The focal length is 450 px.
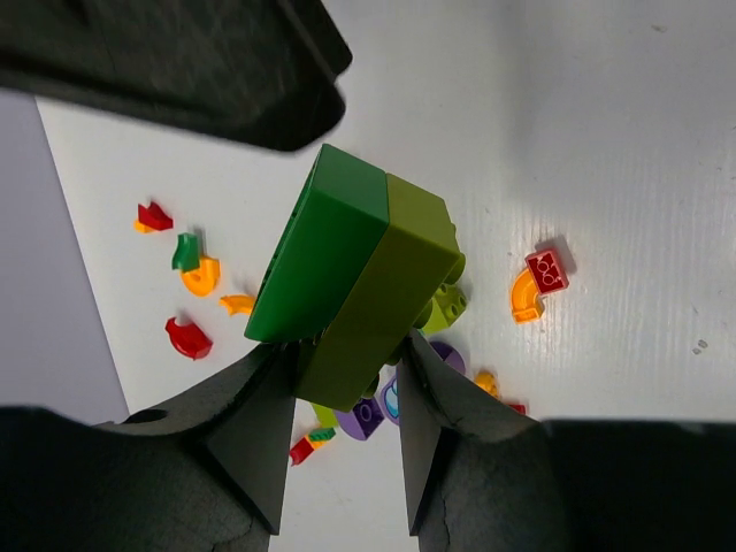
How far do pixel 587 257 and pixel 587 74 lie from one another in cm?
9.8

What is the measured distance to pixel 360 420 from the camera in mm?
349

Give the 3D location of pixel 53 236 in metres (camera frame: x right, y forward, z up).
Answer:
(-0.365, 0.520, 0.050)

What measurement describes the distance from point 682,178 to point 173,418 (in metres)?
0.254

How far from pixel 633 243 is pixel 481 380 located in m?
0.130

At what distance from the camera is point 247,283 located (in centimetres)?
40.8

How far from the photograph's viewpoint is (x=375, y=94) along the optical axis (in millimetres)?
292

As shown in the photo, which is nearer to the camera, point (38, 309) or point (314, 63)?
point (314, 63)

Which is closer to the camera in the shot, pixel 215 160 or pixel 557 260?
pixel 557 260

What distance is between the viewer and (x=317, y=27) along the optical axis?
141 millimetres

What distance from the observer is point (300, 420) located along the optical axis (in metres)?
0.429

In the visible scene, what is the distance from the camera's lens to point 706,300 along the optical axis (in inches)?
9.20

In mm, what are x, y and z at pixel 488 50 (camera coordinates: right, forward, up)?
(68, 251, 129)

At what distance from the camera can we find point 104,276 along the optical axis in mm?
534

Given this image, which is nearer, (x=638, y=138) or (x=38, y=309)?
(x=638, y=138)

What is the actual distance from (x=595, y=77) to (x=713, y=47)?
48mm

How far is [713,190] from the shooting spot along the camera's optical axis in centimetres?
21.8
